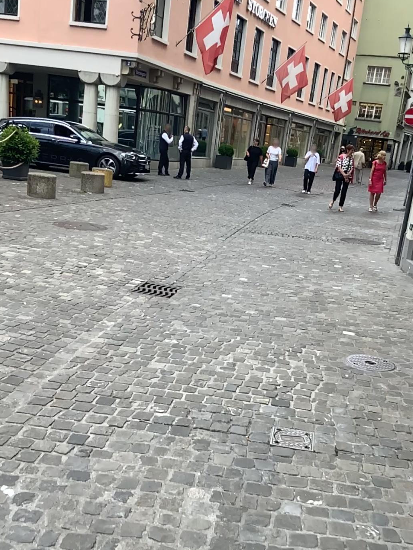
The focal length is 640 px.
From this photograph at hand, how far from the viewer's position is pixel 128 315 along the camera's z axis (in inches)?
195

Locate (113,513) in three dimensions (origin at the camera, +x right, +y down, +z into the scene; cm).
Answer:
(-34, 86, 227)

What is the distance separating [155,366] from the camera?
12.7 feet

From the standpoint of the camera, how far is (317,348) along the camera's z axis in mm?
4550

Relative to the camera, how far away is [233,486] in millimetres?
2546

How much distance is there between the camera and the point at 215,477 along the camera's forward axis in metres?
2.61

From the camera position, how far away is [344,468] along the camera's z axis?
109 inches

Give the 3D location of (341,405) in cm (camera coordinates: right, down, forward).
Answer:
(76, 73, 352)

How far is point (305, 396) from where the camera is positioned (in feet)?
11.8

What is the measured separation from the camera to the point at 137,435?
2929 millimetres

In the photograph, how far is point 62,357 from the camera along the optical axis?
3870mm
